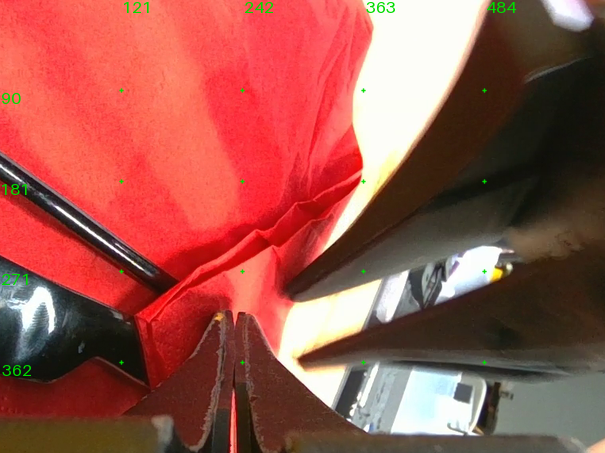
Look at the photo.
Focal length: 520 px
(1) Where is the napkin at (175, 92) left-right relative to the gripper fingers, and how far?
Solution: left: 0.014 m
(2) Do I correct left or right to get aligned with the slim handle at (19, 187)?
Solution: left
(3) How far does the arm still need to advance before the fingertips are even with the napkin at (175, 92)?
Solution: approx. 0.027 m
